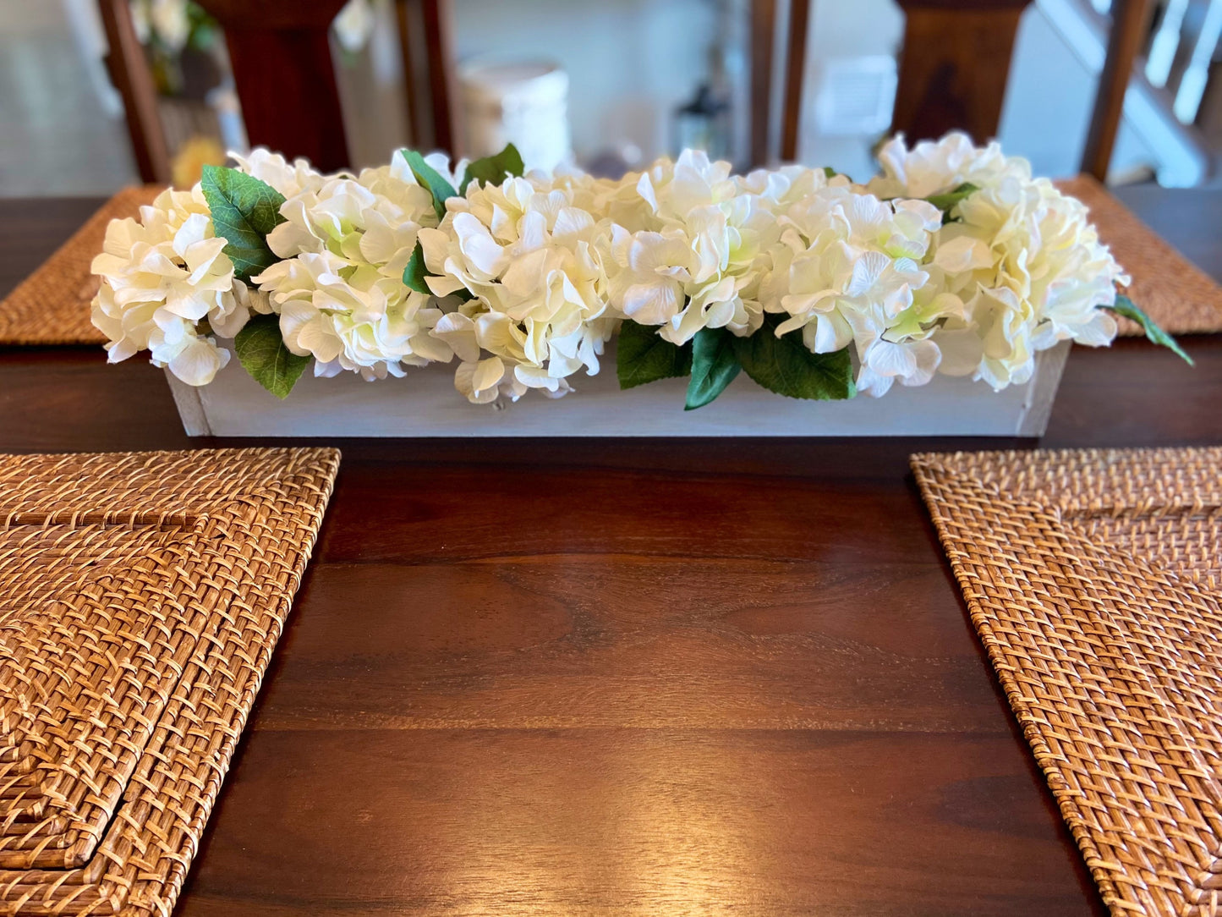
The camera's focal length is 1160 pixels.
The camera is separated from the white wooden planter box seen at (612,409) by 71.8 cm.
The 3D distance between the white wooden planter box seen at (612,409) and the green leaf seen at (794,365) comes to 12.5 cm.
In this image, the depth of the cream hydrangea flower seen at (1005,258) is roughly 65.7 cm.
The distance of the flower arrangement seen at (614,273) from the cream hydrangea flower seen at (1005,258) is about 22.3 cm.
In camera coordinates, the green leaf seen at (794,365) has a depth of 64.8 cm.
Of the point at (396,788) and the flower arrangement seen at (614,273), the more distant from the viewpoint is the flower arrangement seen at (614,273).
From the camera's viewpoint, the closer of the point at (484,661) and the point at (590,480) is the point at (484,661).
